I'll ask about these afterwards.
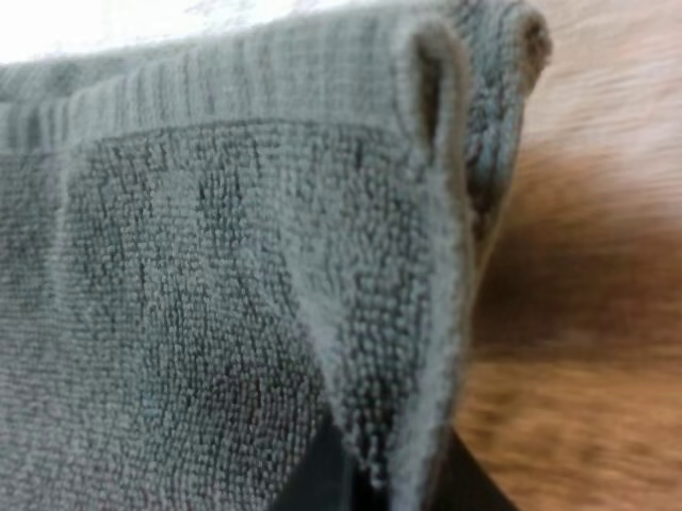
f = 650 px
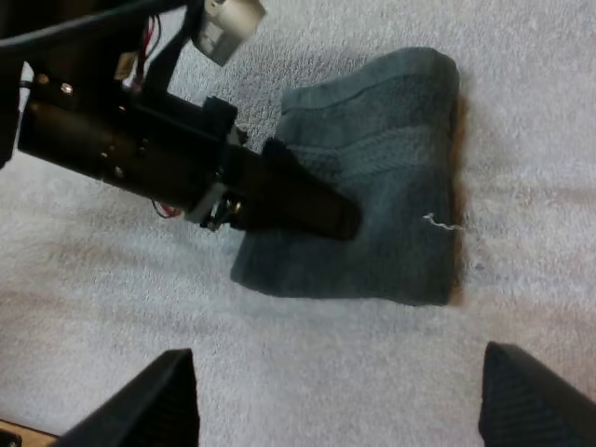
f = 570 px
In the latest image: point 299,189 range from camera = 311 millimeters.
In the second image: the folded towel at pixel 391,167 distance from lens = 335 millimeters.
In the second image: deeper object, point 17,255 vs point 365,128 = Point 17,255.
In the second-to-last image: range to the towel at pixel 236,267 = 143 millimeters.
